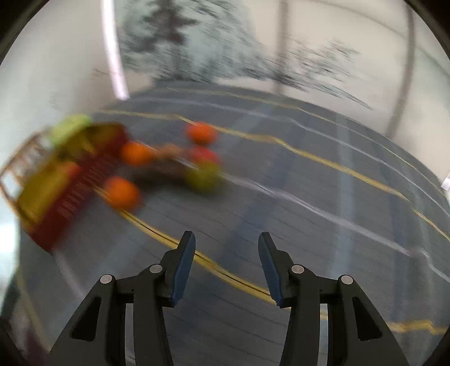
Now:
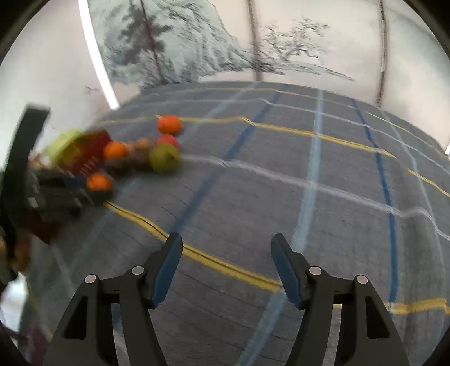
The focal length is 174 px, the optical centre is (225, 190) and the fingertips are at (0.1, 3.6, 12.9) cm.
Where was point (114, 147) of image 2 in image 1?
[137, 150]
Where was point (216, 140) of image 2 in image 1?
[255, 162]
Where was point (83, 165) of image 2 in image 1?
[94, 161]
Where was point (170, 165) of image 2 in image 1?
[210, 184]
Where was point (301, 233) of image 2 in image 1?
[333, 266]
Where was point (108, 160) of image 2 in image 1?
[130, 163]
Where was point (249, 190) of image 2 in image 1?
[293, 223]
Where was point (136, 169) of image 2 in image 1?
[166, 181]
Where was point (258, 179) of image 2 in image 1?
[301, 213]
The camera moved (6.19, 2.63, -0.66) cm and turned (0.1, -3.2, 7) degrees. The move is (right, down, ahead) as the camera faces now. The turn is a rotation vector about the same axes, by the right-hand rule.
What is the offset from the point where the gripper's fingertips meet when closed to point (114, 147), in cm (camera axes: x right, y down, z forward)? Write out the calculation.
In image 1: (137, 150)
Lens distortion: too large to triangulate
Estimated depth ~ 23.4 cm
Right of the camera ~ -17.9 cm
Down from the camera ~ -6.9 cm
Offset = (right, down, depth) - fingertips = (-17.9, -6.9, 23.4) - (0.1, 3.6, 12.9) = (-18.0, -10.5, 10.5) cm
Between the fingers? no
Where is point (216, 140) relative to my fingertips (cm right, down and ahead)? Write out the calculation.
In image 1: (255, 162)
Lens distortion: small
Without the rotation = (255, 162) rotated by (-0.1, 3.2, -7) degrees = (261, 158)
Disparity in x = 261 - 216 = 45 px
Pixels from centre = 261 - 225 = 36 px
Depth = (focal length * move right - pixels from centre * move ahead) / disparity = (174 * 6.19 - 36 * (-0.66)) / 45 = (1077.06 - (-23.76)) / 45 = 1100.82 / 45 = 24.5 cm
Right of the camera ~ -1.3 cm
Down from the camera ~ -7.2 cm
Offset = (right, down, depth) - fingertips = (-1.3, -7.2, 24.5) - (0.1, 3.6, 12.9) = (-1.4, -10.8, 11.6) cm
Between the fingers? no
